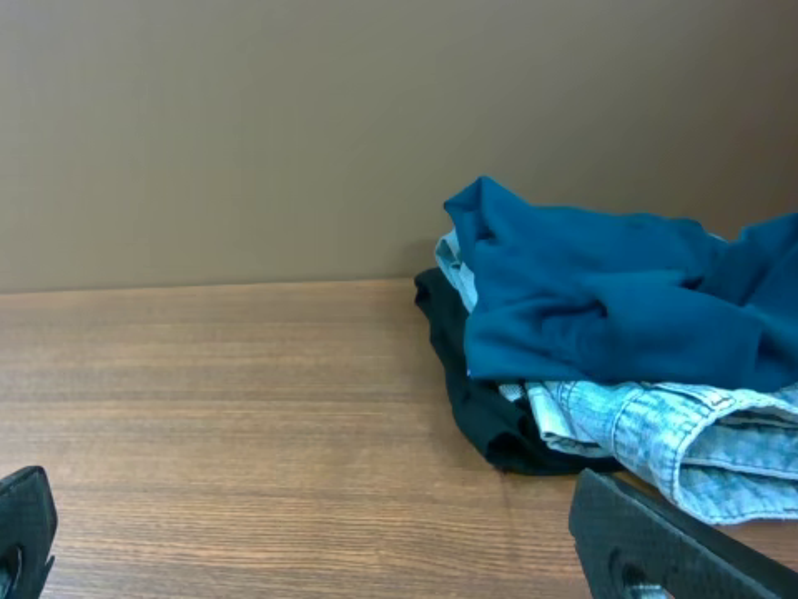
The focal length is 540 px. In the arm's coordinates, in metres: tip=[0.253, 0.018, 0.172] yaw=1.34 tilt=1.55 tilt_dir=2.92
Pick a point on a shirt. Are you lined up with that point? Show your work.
Shirt: pixel (629, 308)
Where the gripper would land if lowered straight down: below the image
Error right in the image ≈ 0.163 m
Error up in the image ≈ 0.198 m
Image right, in the arm's axes = (cos(yaw), sin(yaw)) = (cos(1.34), sin(1.34)) = (0.229, 0.973)
Image up, in the arm's axes = (-sin(yaw), cos(yaw)) = (-0.973, 0.229)
Move = error right · image right + error up · image up = 0.163 · (0.229, 0.973) + 0.198 · (-0.973, 0.229) = (-0.155, 0.204) m
Target = tip + move = (0.253, 0.018) + (-0.155, 0.204) = (0.098, 0.222) m
Distance to move = √((-0.155)² + 0.204²) = 0.256 m
Lined up (within 0.02 m)? 0.256 ≥ 0.02, so no
